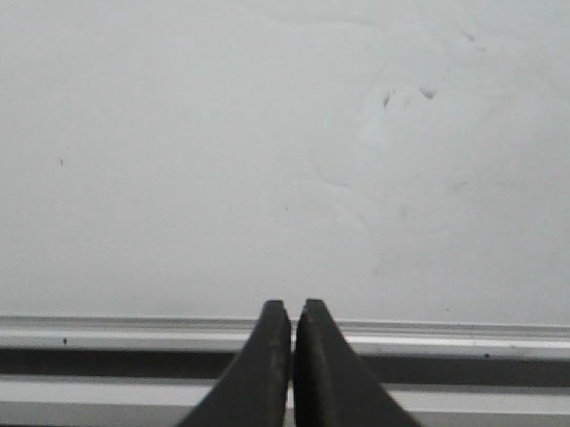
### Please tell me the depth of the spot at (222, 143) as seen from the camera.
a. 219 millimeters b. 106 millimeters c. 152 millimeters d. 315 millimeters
a

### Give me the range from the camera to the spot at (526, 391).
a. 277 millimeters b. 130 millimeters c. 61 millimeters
a

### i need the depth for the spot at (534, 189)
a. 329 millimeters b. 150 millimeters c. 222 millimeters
c

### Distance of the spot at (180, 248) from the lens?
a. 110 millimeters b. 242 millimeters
b

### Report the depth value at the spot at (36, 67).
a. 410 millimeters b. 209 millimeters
b

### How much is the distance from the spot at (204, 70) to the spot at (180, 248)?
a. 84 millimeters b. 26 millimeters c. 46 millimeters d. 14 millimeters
a

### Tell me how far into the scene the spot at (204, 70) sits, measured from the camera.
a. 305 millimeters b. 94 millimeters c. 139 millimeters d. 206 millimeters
d

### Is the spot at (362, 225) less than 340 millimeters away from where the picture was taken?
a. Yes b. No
a

